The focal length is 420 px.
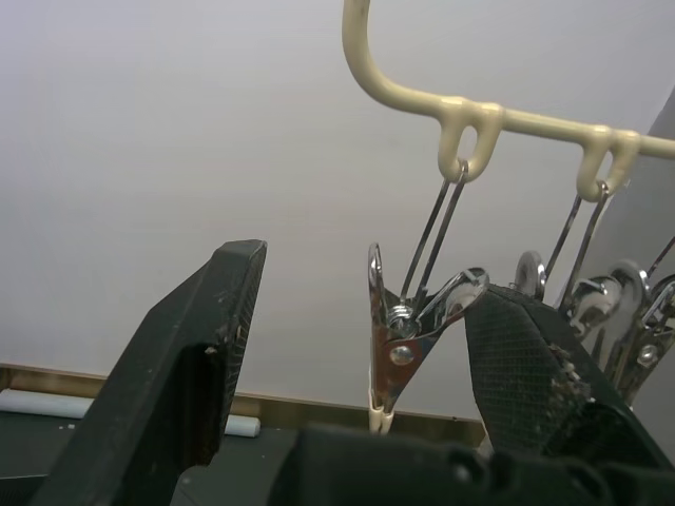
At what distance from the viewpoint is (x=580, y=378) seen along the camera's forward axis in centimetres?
6.5

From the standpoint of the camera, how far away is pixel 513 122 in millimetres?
164

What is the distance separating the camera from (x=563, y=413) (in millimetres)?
65

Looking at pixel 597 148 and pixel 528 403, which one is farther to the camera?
pixel 597 148

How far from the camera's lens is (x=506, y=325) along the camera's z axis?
0.084 meters

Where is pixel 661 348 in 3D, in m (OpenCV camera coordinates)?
(0.159, 0.046, 0.199)

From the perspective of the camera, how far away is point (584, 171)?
0.627 feet

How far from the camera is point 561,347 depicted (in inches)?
2.79

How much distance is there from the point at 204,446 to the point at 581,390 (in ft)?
0.205

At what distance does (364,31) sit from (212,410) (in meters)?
0.130

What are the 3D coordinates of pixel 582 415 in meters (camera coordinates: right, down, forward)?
(0.038, 0.025, 0.063)

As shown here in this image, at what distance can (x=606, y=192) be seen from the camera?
0.195 metres

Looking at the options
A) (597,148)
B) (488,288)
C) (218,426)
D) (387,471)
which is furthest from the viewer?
(597,148)

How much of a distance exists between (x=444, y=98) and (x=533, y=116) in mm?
44

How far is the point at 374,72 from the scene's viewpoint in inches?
5.67

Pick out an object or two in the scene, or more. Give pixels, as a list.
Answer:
- shiny metal clip [406,332]

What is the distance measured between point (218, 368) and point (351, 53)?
0.120 metres

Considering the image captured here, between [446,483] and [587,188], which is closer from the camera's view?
[446,483]
